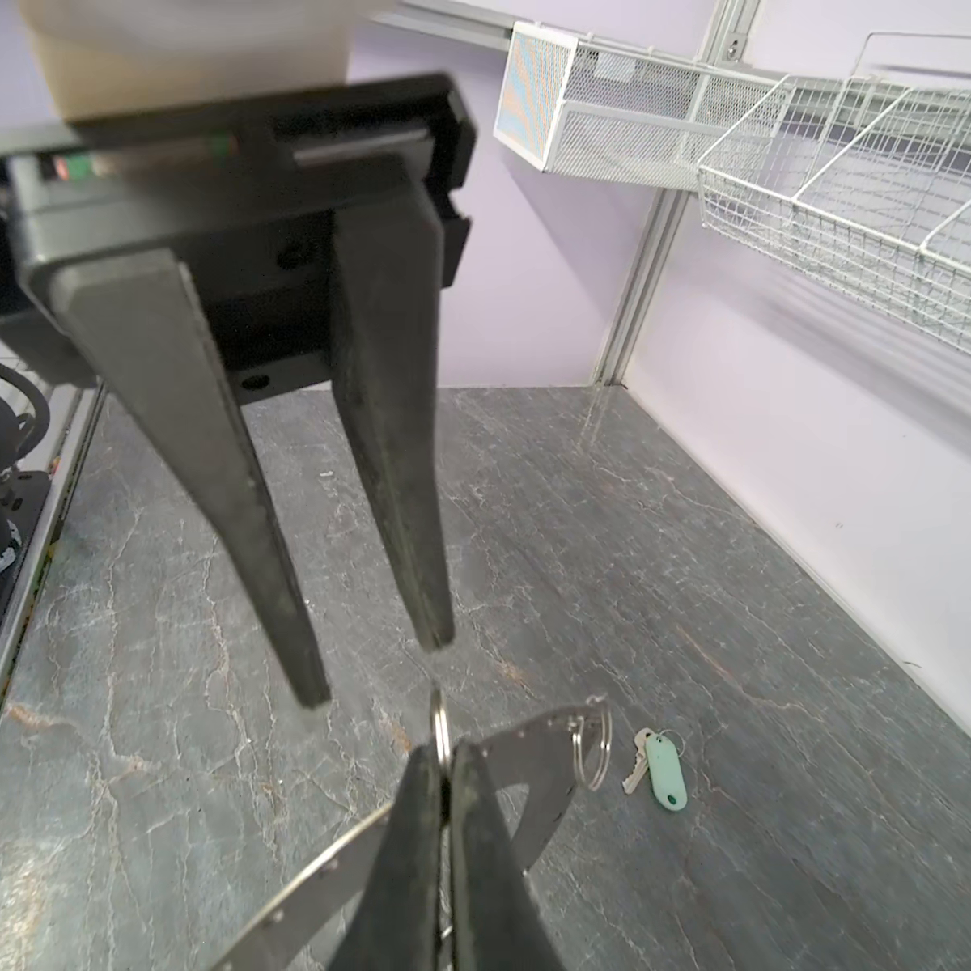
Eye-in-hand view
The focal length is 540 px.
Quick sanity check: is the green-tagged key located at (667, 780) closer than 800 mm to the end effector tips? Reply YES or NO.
YES

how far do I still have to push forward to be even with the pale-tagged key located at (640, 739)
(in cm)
Something like 21.3 cm.

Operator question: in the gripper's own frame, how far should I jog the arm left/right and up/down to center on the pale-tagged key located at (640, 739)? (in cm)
The sideways and vertical offset from the gripper's axis to the pale-tagged key located at (640, 739) is 14.6 cm right and 25.3 cm down.

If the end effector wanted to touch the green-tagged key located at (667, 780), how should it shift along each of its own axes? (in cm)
The gripper should go 15.7 cm right, 25.8 cm down and 18.7 cm forward.

